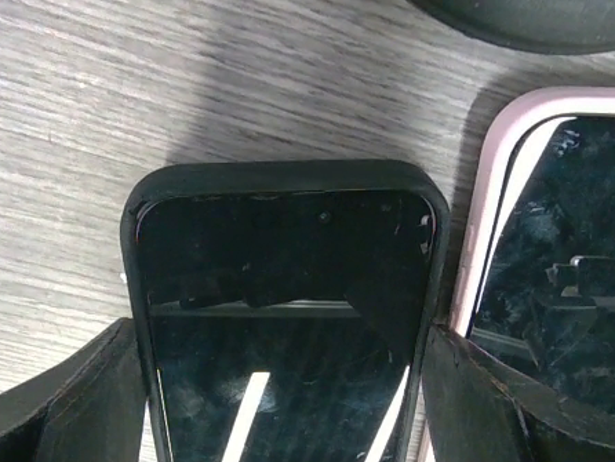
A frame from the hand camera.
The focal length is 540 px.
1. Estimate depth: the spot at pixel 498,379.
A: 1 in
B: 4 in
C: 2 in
B
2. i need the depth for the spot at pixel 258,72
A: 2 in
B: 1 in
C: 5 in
C
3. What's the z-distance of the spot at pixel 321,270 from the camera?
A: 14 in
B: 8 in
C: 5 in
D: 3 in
C
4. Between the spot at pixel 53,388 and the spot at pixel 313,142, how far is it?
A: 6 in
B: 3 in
B
